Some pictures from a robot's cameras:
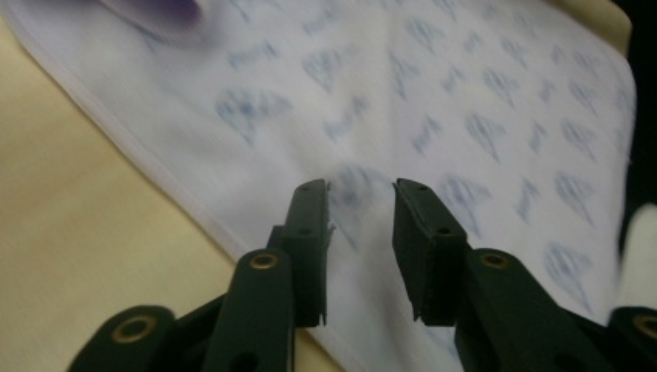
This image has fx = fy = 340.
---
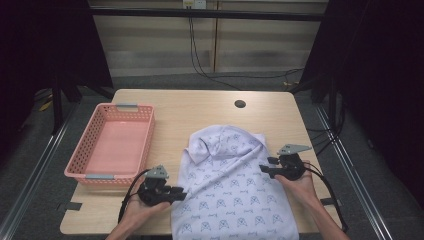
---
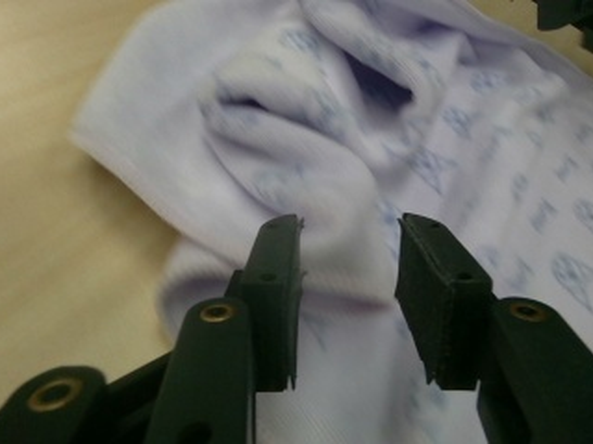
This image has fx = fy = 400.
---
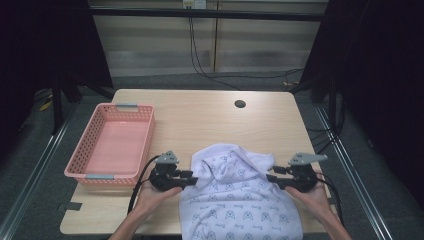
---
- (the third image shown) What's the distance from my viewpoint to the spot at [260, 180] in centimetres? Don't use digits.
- fourteen centimetres
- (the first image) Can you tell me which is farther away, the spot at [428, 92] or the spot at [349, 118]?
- the spot at [428, 92]
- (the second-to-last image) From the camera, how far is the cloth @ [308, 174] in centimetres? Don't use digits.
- fourteen centimetres
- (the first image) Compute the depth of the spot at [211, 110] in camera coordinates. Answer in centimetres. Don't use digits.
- thirteen centimetres
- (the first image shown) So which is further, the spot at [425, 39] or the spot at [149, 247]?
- the spot at [425, 39]
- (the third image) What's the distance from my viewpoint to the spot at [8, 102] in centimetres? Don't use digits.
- seventeen centimetres
